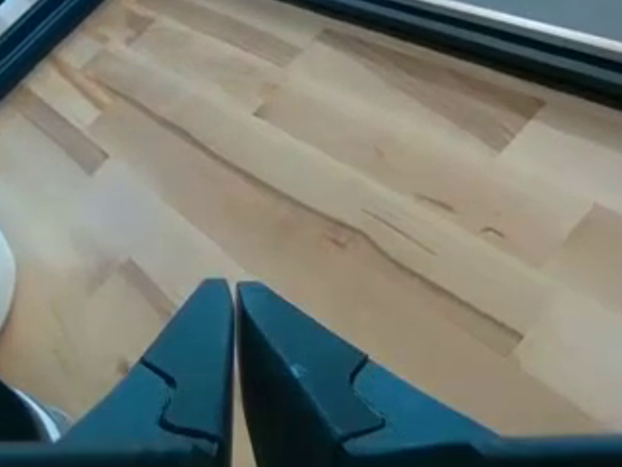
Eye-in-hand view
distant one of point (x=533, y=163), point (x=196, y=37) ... point (x=196, y=37)
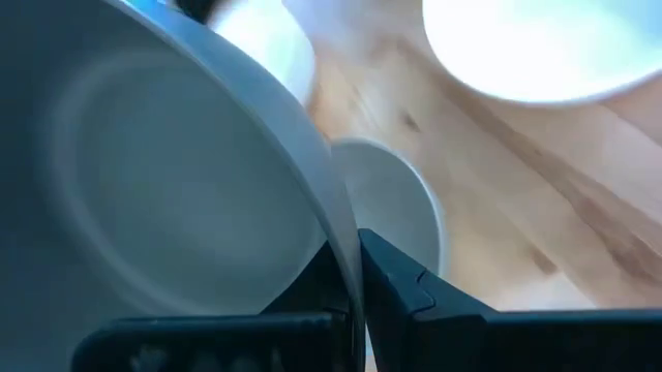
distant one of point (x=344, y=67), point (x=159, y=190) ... point (x=344, y=67)
